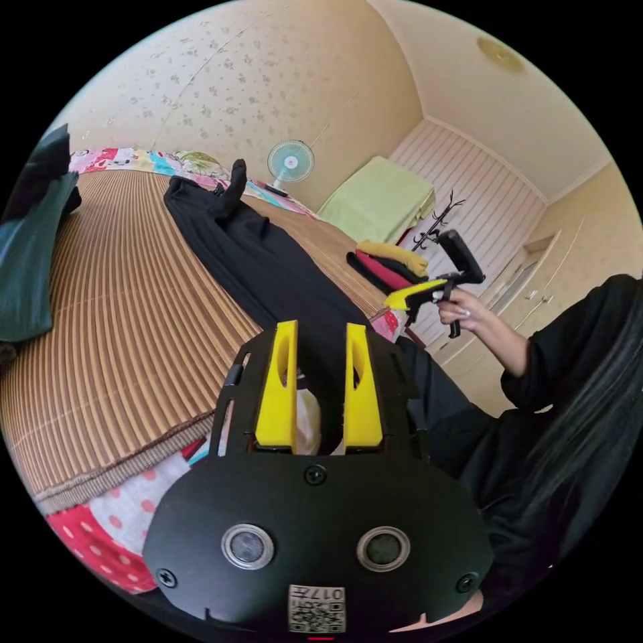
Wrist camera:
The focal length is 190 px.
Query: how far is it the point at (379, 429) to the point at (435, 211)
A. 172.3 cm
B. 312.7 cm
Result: B
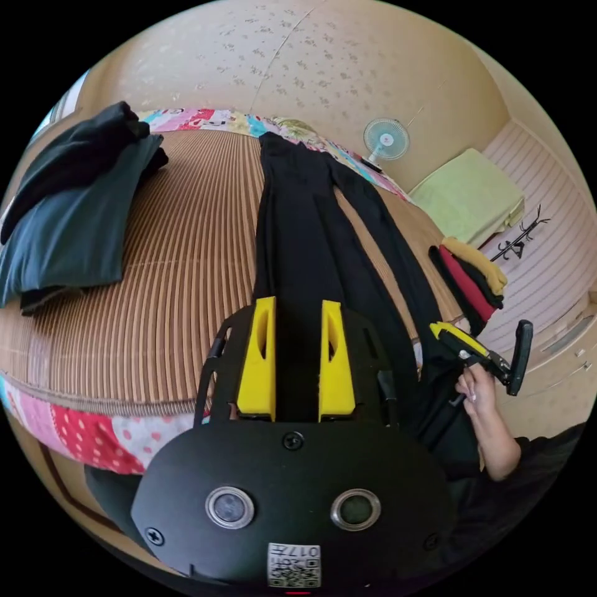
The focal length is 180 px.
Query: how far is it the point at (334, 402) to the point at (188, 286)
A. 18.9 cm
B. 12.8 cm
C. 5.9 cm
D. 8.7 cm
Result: A
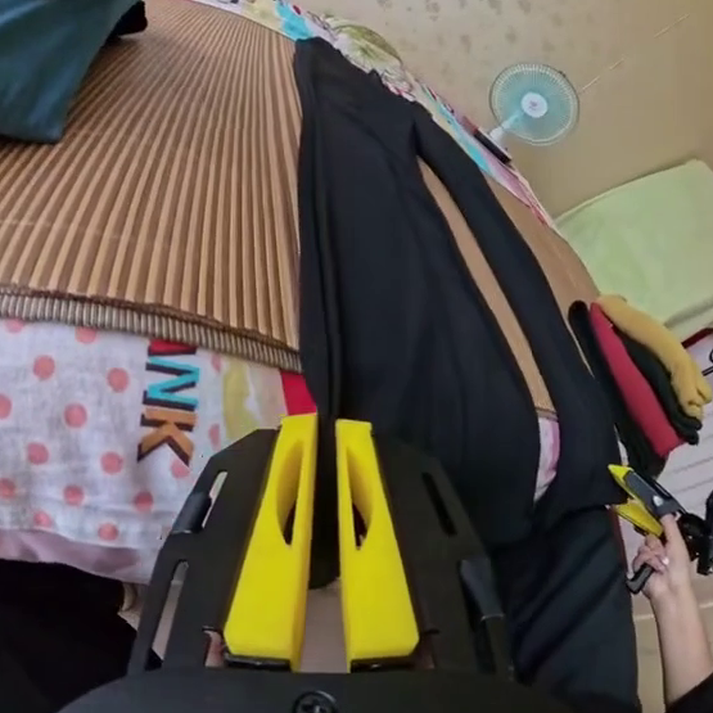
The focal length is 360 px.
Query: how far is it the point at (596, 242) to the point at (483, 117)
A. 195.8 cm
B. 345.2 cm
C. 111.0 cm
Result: C
